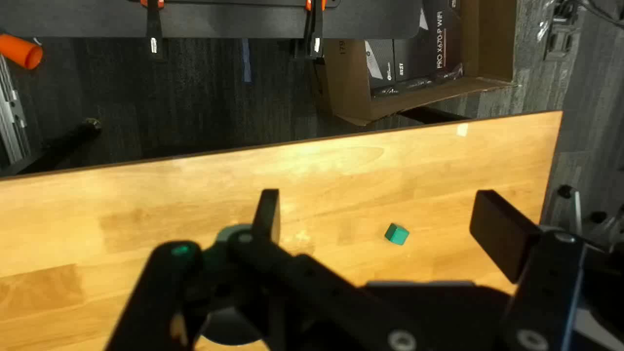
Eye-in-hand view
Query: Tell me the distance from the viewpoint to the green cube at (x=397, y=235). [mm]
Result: 713
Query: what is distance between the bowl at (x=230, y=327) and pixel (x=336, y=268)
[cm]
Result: 22.2
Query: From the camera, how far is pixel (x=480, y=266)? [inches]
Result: 32.1
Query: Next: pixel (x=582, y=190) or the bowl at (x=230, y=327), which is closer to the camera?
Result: bowl at (x=230, y=327)
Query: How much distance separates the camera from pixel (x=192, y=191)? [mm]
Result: 579
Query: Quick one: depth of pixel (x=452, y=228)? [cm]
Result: 75.9
